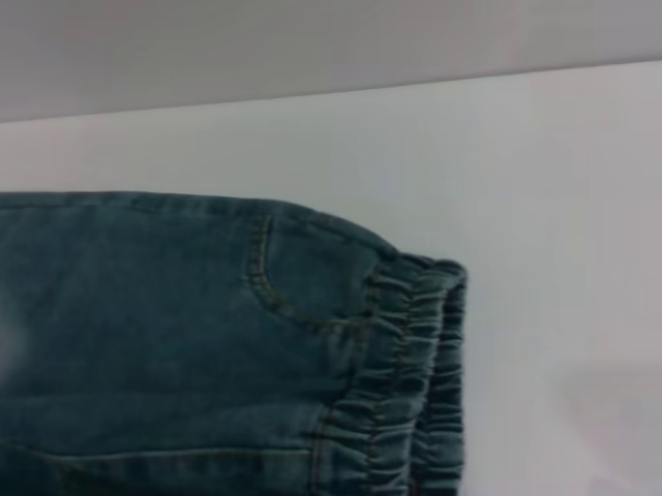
> need distance point (1,456) to the waistband located at (414,383)
No need to be exact.
The 3D distance between point (1,456) and the waistband located at (414,383) comes to 0.22 metres.
> Tell me the distance from the viewpoint to the waistband located at (414,383). No need to be exact.
The camera depth at the waistband located at (414,383) is 0.31 metres.
> If you stretched a string from point (590,82) straight to point (124,244), how long would it be? No need to be exact.
The straight-line distance between point (590,82) and point (124,244) is 0.33 metres.
> distance from camera to point (251,434)? No need to be exact.
Measured from the camera, point (251,434) is 0.30 metres away.
> Figure out whether point (96,174) or point (1,456) is nearer the camera.
Comparing point (1,456) and point (96,174), the smaller distance from the camera belongs to point (1,456).
> Estimate, in the real 3D scene, the distance from point (251,434) to point (96,174). No need to be exact.
The vector from point (251,434) to point (96,174) has a length of 0.25 metres.
> What's nearer the camera in this picture, point (126,389) or point (590,82)?
Of the two, point (126,389) and point (590,82), the one nearest the camera is point (126,389).
> Using depth, how far is point (126,389) from point (46,149)? No need to be exact.
The vector from point (126,389) to point (46,149) has a length of 0.23 metres.
